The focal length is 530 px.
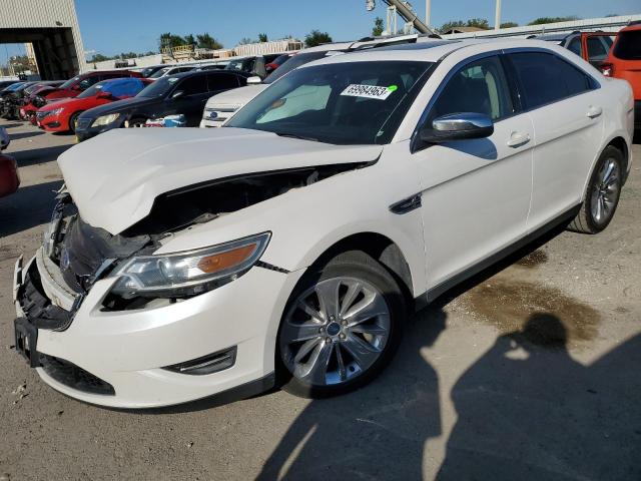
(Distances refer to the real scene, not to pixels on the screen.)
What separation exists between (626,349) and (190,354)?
2.52 meters

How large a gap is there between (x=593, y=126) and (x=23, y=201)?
748 centimetres

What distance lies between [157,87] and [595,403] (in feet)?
36.9

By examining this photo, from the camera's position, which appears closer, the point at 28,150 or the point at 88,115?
the point at 88,115

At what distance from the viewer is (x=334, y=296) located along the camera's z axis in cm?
263

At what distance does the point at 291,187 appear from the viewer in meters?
2.84

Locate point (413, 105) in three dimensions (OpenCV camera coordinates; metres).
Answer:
(0.53, -0.78, 3.06)

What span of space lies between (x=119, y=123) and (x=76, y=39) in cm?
3138

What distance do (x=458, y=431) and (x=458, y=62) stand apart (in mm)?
2172

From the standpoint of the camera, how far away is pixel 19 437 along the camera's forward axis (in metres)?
2.70

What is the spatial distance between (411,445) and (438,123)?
165 cm

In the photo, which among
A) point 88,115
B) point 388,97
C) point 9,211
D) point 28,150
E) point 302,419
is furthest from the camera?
point 28,150

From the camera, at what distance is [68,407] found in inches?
115

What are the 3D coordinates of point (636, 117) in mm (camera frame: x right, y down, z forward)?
(4618, -1793, 7758)

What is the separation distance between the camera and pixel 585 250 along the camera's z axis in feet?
15.0

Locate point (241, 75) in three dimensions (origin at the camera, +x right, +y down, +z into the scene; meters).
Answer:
(-1.90, -3.98, 12.82)

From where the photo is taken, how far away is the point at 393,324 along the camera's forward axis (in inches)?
113

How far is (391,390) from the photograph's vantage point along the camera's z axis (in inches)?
113

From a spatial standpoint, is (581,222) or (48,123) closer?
(581,222)

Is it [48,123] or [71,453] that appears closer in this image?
[71,453]

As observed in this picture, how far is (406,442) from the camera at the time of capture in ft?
8.14

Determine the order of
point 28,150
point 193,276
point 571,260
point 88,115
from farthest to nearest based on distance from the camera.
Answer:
1. point 28,150
2. point 88,115
3. point 571,260
4. point 193,276

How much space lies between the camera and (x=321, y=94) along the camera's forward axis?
12.2 ft
